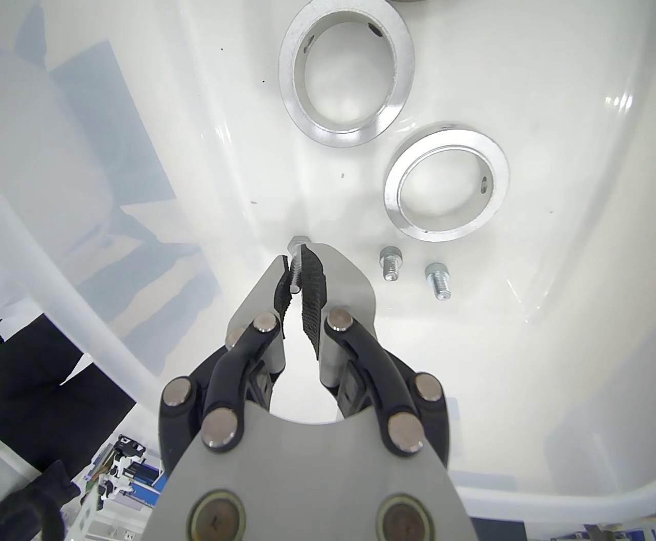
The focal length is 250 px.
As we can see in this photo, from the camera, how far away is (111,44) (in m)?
0.108

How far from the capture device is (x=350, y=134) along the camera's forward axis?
0.321 feet

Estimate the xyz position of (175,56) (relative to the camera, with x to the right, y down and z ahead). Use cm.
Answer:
(-6.3, -9.1, 10.6)

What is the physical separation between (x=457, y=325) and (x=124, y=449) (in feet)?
20.311

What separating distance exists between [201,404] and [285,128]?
0.114 meters

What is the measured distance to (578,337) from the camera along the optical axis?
0.475ft

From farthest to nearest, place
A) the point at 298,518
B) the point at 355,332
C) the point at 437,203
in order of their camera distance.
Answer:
the point at 437,203 → the point at 355,332 → the point at 298,518

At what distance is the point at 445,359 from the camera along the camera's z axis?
186 millimetres

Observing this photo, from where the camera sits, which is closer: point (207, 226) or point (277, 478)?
point (277, 478)

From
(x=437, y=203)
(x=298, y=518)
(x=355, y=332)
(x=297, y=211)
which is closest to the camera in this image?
(x=298, y=518)

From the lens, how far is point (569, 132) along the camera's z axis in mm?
89

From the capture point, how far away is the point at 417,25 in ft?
0.274

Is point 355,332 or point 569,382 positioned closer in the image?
point 355,332

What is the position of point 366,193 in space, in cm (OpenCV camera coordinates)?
(2.6, -3.4, 12.4)

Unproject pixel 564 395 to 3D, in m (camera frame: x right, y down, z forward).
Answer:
(0.202, 0.110, 0.180)

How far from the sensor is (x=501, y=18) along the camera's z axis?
0.249ft

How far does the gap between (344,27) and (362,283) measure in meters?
0.097

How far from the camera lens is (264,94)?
108mm

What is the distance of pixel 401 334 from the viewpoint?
7.07 inches

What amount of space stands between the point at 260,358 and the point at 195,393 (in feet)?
0.065

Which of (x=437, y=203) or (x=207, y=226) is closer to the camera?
(x=437, y=203)

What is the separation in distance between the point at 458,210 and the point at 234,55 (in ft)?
0.402
